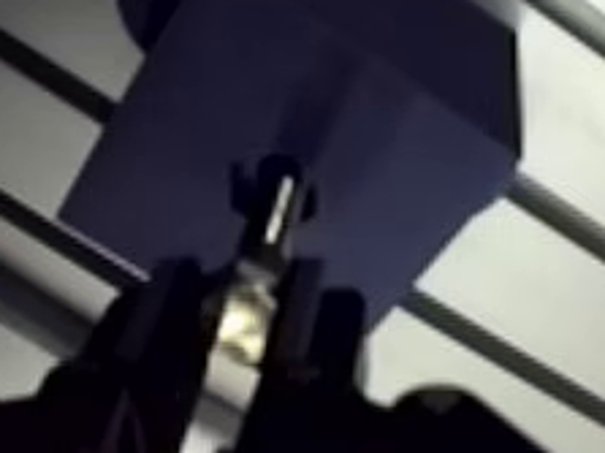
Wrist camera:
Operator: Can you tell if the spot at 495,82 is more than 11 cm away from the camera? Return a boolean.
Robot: true
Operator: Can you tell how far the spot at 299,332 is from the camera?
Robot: Depth: 15.0 cm.
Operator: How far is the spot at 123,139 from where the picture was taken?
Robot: It's roughly 21.7 cm from the lens.
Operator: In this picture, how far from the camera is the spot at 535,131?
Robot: The camera is 27.6 cm from the spot at 535,131.
